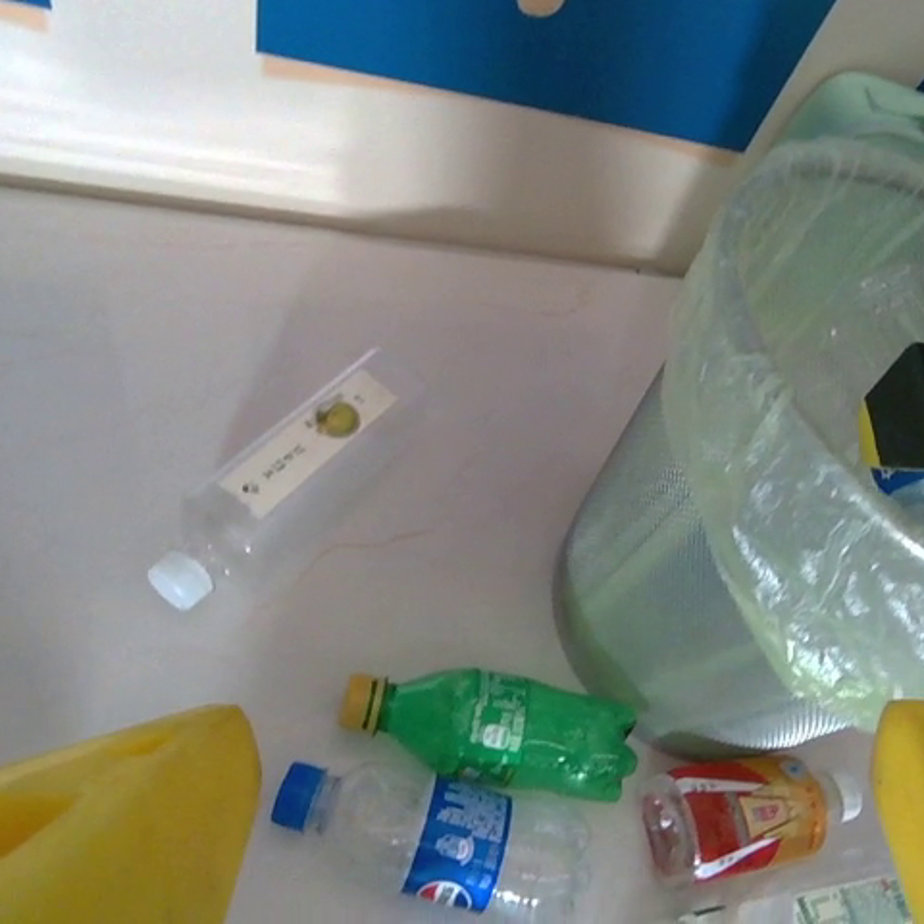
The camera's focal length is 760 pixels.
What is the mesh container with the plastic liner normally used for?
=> It is normally used for collecting trash.
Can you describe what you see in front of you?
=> Several empty plastic bottles lie on a pale surface beside a lined mesh bin, with yellow gripper fingers at the edges of the view.
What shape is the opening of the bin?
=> The opening of the bin is round.
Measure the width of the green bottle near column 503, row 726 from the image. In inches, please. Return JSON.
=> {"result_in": 2.2}
